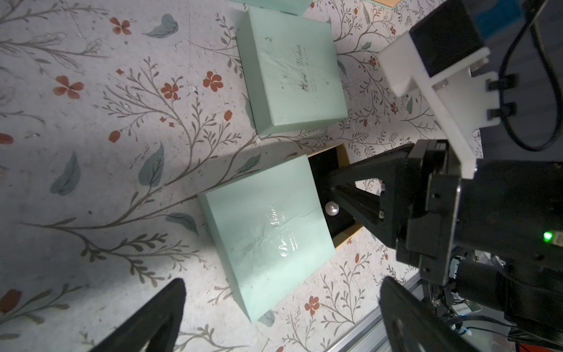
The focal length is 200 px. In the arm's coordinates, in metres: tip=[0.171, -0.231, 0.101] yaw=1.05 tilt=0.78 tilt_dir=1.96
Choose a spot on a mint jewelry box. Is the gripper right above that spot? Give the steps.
Mint jewelry box: pixel (268, 231)
Spot straight below the gripper: (243, 260)
Offset right in the image ≈ 0.020 m
Offset up in the image ≈ 0.018 m
Image right, in the arm's axes = (cos(yaw), sin(yaw)) = (cos(1.05), sin(1.05)) = (0.498, 0.867)
Image up, in the arm's axes = (-sin(yaw), cos(yaw)) = (-0.867, 0.498)
Move = offset right × image right + offset up × image up = 0.020 × (0.498, 0.867) + 0.018 × (-0.867, 0.498) = (-0.006, 0.026) m
New position = tip + move = (0.171, -0.231) + (-0.006, 0.026) = (0.165, -0.205) m
Distance to move = √((-0.006)² + 0.026²) = 0.027 m
Lined up (within 0.02 m)? 0.027 ≥ 0.02, so no
